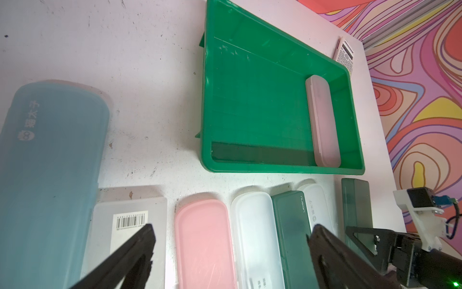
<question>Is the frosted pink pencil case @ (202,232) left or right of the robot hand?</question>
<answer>Confirmed: left.</answer>
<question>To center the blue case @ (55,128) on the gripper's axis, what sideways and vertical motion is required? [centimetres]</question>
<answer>The gripper should go 17.9 cm to the left and 2.6 cm up.</answer>
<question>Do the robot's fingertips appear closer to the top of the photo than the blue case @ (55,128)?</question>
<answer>No.</answer>
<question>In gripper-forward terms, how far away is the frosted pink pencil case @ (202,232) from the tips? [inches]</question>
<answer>Close to 3.2 in.</answer>
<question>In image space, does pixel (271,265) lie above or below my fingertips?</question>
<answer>In the photo, pixel (271,265) is below the fingertips.</answer>
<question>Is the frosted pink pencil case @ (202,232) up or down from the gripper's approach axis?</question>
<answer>You'd move down.</answer>
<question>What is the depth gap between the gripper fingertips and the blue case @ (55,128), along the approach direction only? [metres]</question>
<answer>The blue case @ (55,128): 0.090 m.</answer>
